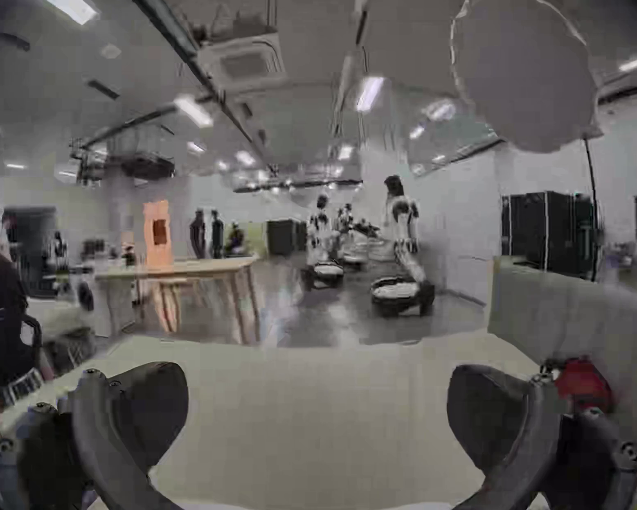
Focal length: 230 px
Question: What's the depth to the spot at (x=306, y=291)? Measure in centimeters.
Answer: 375 cm

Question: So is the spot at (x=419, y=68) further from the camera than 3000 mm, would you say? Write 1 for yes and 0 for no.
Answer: 1

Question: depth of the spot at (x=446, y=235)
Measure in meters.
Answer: 2.88 m

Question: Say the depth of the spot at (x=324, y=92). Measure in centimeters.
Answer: 543 cm

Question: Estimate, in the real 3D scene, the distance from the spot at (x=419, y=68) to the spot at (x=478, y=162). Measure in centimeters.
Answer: 413 cm

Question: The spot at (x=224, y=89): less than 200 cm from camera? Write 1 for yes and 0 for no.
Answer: 0

